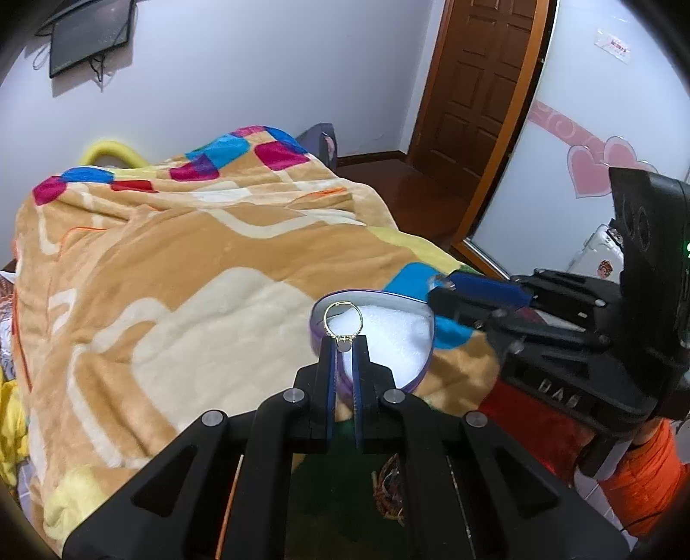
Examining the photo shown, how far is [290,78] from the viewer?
1.091 m

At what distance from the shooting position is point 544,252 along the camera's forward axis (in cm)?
89.5

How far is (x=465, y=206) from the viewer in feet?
5.527

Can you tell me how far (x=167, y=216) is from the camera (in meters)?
0.256

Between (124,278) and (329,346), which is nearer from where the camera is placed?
(329,346)

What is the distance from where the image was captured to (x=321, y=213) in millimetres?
387

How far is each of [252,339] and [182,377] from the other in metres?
0.069

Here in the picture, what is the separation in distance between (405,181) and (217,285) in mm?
1800

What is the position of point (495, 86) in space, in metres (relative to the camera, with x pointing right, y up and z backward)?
(0.951, 1.211, -1.142)

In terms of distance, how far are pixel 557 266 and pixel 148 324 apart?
4.177 ft

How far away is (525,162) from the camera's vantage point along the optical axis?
81.8 cm

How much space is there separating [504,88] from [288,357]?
1.848 m

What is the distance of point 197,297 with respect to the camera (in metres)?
0.217

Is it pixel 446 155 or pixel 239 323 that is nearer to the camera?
pixel 239 323

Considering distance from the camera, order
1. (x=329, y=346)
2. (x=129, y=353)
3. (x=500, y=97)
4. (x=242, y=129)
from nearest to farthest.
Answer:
(x=329, y=346) < (x=129, y=353) < (x=242, y=129) < (x=500, y=97)

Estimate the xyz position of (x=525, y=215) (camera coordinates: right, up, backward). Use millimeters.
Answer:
(765, 266, -918)

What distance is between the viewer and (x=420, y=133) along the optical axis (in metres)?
1.797

